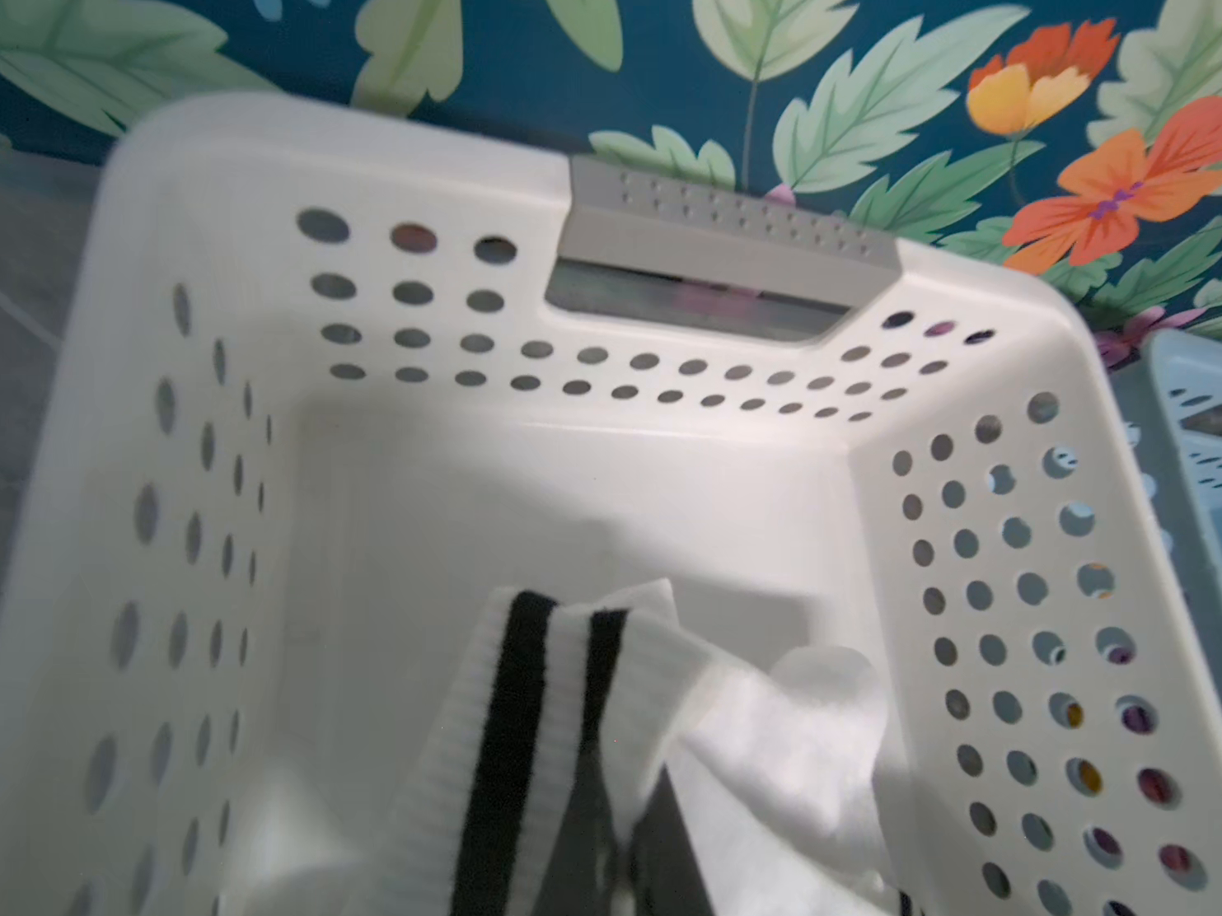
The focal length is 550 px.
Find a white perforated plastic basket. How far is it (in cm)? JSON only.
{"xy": [277, 524], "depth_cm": 13.2}
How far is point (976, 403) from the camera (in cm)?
16.6
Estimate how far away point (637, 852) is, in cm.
7.2
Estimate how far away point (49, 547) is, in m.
0.061
